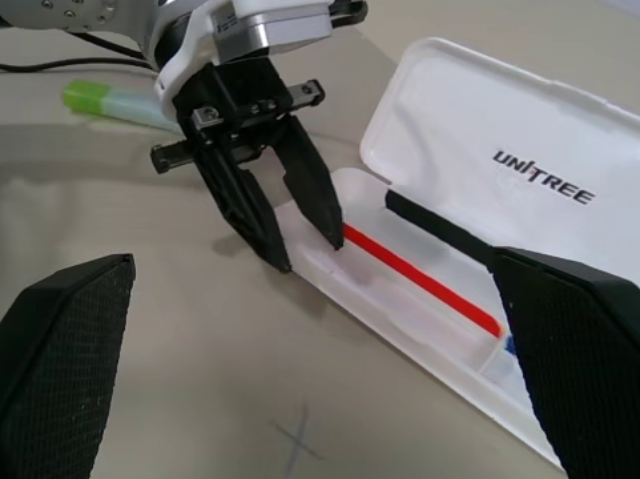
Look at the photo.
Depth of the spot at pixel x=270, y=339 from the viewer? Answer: 262 mm.
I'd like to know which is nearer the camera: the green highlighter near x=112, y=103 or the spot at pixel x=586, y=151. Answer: The spot at pixel x=586, y=151.
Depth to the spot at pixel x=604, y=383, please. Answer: 72 mm.
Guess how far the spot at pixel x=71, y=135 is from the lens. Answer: 362 mm.
